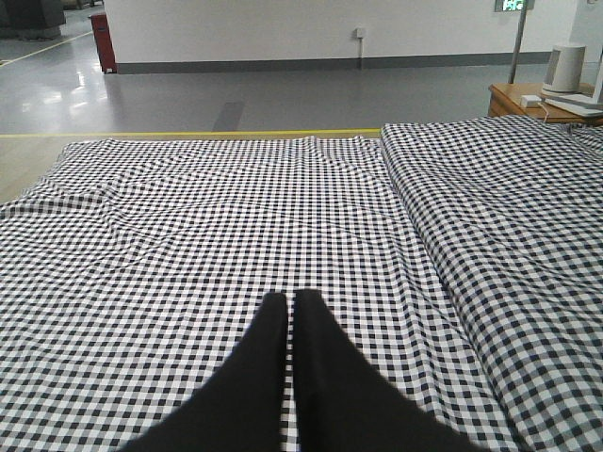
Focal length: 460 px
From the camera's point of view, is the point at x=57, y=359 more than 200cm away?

no

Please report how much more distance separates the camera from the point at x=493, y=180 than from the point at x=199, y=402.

approx. 97cm

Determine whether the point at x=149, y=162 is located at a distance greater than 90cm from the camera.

yes

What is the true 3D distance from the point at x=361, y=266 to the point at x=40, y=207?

approx. 76cm

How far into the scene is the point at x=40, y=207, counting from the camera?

approx. 110cm

